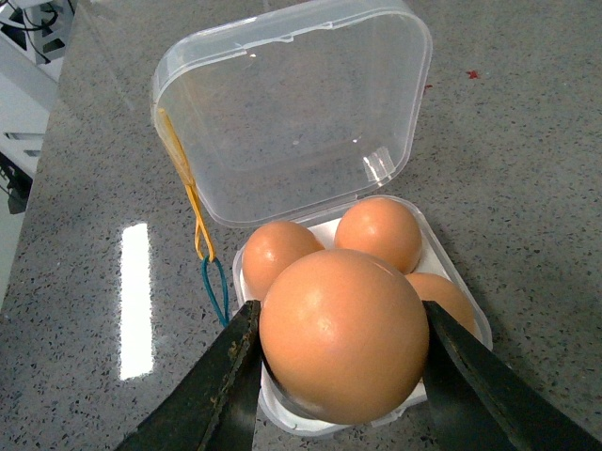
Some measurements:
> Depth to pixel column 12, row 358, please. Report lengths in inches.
8.6
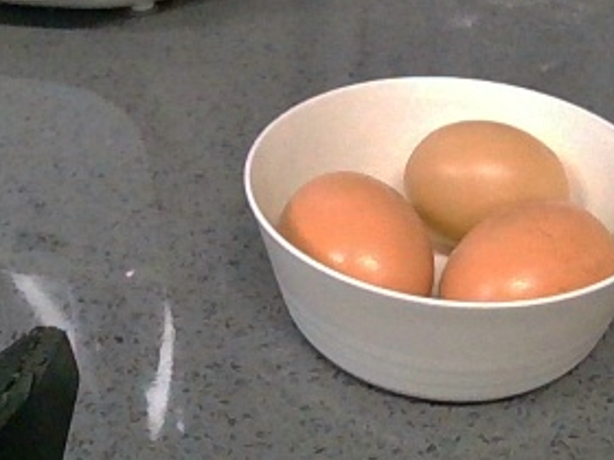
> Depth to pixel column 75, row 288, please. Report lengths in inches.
11.1
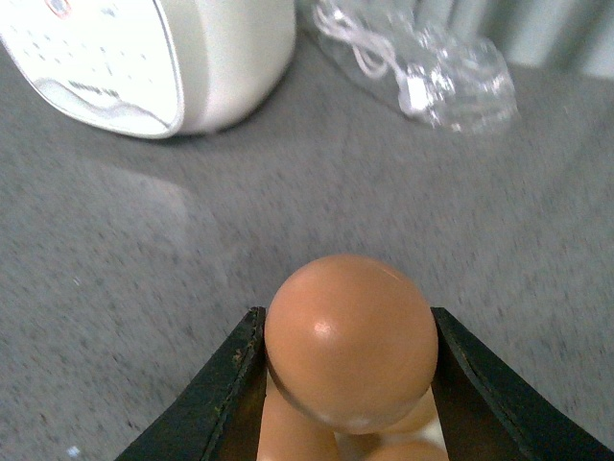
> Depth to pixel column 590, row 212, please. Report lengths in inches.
14.2
